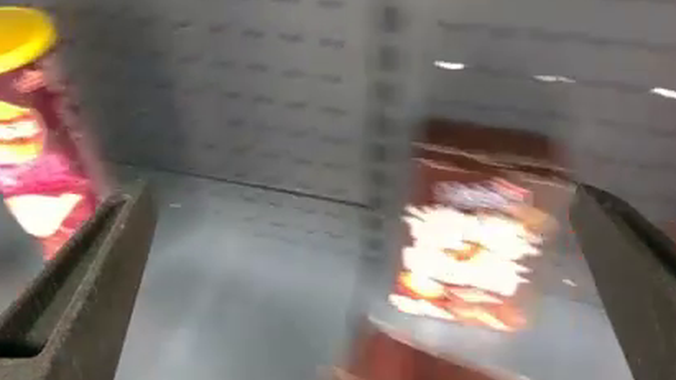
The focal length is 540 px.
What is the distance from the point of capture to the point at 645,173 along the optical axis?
1.139 feet

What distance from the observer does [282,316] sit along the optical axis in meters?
0.411

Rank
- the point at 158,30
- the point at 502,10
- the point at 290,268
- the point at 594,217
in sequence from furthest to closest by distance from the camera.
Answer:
the point at 290,268 → the point at 158,30 → the point at 502,10 → the point at 594,217

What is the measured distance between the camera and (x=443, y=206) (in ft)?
1.124

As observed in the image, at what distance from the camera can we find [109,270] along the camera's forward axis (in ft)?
0.316

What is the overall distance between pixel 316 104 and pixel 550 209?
164 mm

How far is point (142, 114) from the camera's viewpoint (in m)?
0.411

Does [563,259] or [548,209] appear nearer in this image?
[548,209]

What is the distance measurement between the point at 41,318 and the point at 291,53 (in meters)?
0.284

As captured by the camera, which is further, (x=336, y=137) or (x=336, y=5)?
(x=336, y=137)

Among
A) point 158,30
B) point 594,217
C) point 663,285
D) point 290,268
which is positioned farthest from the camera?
point 290,268

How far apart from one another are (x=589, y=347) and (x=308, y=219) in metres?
0.233

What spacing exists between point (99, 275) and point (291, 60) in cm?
27.5

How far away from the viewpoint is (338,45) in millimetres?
335

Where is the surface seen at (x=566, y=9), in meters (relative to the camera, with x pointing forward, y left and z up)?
(0.295, -0.123, 0.097)

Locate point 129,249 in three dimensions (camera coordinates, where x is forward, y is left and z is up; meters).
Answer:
(0.106, 0.042, -0.012)

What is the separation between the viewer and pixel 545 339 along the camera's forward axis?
0.400 m

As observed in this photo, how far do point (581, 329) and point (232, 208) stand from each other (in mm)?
292

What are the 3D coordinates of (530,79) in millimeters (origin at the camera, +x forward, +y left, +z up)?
(326, -115, 66)

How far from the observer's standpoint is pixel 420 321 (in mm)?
399

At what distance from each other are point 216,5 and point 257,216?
17.6 centimetres

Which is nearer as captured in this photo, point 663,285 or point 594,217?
point 663,285

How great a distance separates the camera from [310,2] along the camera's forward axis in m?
0.324
